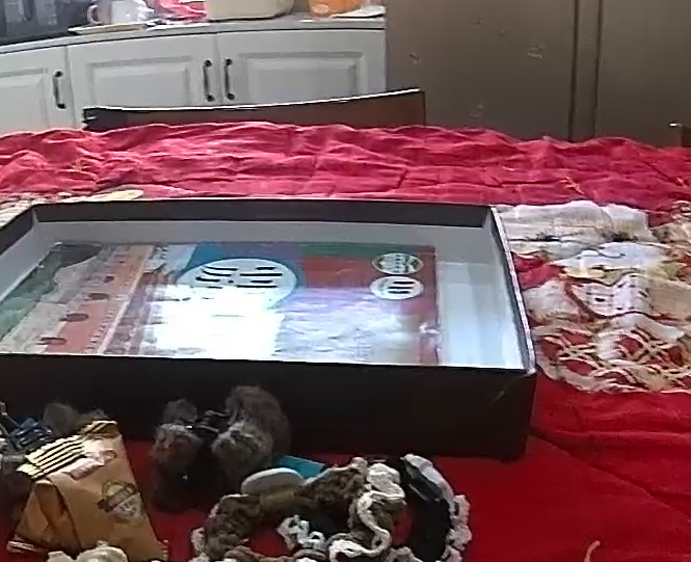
Q1. Checking: how far is the spot at <608, 415> from my camera right now, in cm?
A1. 33.9

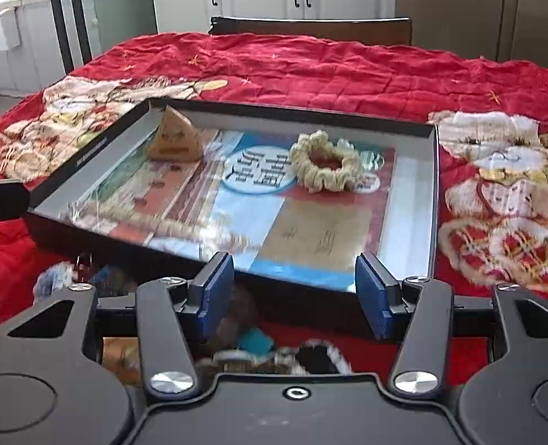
Q2. Checking: how far is the spot at <236, 114> from my camera right now, in cm?
A2. 42.9

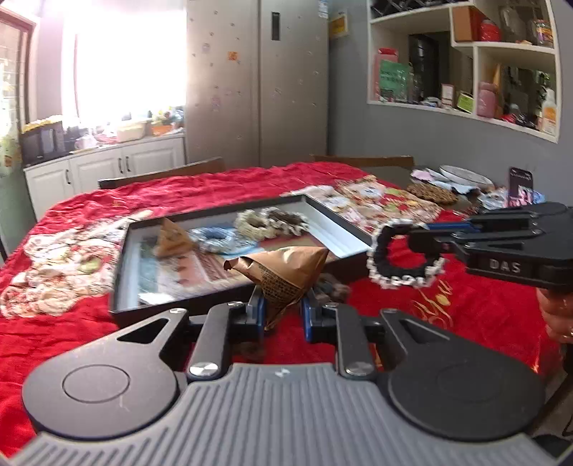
Q3. Checking: how far is the spot at <220, 17> from my camera right now, in cm?
A3. 115.8

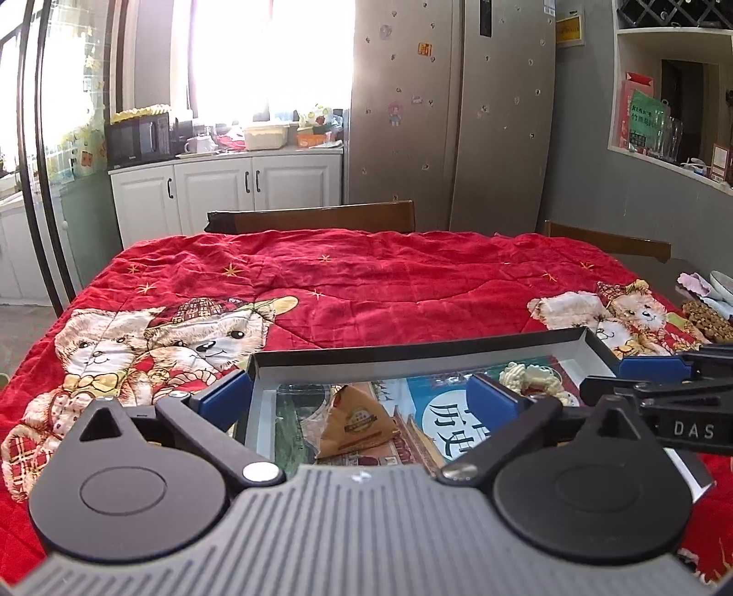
Q4. Checking: how far is the spot at <448, 180> from my camera right now, in cm?
A4. 136.0

